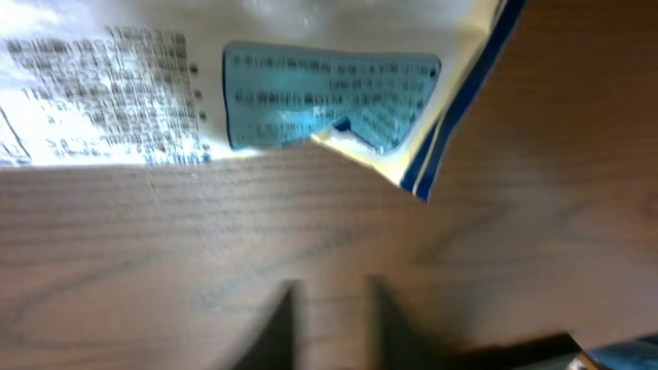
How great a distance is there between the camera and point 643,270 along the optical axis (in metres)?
0.302

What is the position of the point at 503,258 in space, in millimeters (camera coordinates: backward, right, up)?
(-236, 126, -53)

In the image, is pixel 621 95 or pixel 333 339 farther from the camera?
pixel 333 339

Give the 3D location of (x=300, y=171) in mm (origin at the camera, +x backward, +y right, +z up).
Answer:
(-151, -11, 6)

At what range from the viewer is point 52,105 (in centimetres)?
11.1

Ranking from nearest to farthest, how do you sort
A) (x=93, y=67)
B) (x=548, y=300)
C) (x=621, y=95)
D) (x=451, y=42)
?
(x=93, y=67)
(x=451, y=42)
(x=621, y=95)
(x=548, y=300)

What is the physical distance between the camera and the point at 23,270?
0.481 ft

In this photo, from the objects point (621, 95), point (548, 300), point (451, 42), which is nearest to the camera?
point (451, 42)

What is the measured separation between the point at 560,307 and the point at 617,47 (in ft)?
0.822

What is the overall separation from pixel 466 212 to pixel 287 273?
0.111 m

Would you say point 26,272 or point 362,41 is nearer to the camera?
point 362,41

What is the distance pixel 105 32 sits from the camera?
0.103 metres

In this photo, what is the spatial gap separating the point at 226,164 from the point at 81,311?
4.52 inches

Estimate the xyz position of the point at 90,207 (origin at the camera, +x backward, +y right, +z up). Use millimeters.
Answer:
(-137, -97, -10)

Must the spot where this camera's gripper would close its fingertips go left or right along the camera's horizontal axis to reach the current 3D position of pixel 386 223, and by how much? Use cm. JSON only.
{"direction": "right", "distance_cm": 3.4}

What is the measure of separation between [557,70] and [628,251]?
0.218 m

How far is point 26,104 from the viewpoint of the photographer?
10.9 centimetres

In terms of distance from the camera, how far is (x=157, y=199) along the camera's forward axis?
142mm

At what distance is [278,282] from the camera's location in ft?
0.630

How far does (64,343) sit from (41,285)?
48mm

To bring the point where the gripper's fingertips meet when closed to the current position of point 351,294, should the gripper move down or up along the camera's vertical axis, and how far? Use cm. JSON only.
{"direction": "down", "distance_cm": 3.7}

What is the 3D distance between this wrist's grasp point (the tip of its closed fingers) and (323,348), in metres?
0.177

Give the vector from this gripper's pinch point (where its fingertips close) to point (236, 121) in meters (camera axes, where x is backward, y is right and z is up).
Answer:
(-0.033, -0.034, 0.059)

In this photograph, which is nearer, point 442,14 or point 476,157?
point 442,14

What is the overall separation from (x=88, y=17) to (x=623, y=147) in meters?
0.269

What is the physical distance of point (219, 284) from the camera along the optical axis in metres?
0.182

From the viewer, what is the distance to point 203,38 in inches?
4.37
